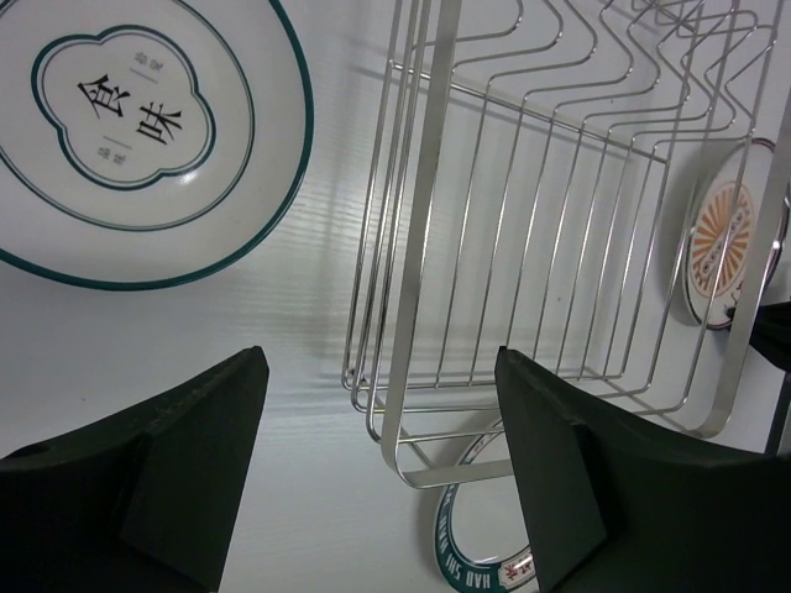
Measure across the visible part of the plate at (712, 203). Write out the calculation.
Physical size: about 19.2 cm
Edge pixels: (699, 322), (741, 144)
Size in the image = sqrt((741 - 699)^2 + (322 - 144)^2) = 183 px
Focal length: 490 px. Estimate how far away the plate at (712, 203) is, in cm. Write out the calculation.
Distance from the camera = focal length * physical size / size in the image = 490 * 19.2 / 183 = 51.4 cm
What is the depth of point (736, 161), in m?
0.51
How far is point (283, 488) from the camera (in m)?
0.32
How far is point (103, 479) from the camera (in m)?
0.07
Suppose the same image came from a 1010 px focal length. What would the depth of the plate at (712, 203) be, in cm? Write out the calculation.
Distance from the camera = focal length * physical size / size in the image = 1010 * 19.2 / 183 = 106.0 cm
